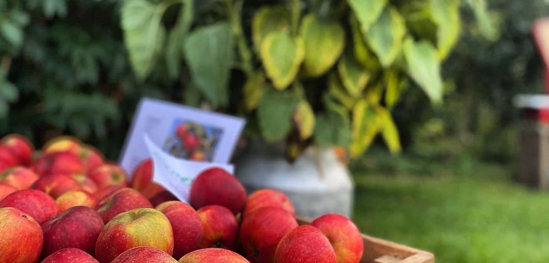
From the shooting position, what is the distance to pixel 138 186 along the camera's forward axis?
1.08 meters

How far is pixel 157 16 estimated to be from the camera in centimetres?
151

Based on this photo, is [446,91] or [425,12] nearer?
[425,12]

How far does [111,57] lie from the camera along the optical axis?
2.18 meters

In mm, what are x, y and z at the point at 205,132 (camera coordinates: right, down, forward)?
(-171, 2, 1236)

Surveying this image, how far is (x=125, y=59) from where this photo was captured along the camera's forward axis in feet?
7.22

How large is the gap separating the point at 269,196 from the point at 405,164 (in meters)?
3.24

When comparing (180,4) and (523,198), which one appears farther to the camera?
(523,198)

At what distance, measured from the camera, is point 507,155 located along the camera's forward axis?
13.8 ft

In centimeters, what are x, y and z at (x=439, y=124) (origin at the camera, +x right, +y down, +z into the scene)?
(150, -6, 454)

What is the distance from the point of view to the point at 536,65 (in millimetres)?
4250

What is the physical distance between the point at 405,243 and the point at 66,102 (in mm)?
1479

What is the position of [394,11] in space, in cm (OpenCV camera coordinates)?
(33, -33, 137)

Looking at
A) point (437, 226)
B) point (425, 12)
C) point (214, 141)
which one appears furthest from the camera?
point (437, 226)

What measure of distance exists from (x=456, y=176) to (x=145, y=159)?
2.91 meters

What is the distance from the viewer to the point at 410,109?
4.07m

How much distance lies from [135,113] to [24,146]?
1085 millimetres

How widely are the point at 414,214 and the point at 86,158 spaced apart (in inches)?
66.7

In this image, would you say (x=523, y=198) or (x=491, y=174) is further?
(x=491, y=174)

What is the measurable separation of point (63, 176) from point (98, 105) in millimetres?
1264

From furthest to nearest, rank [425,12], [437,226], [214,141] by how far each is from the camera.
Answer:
[437,226] → [425,12] → [214,141]

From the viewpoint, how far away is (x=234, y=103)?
5.53ft

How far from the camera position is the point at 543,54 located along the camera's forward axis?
3445 millimetres
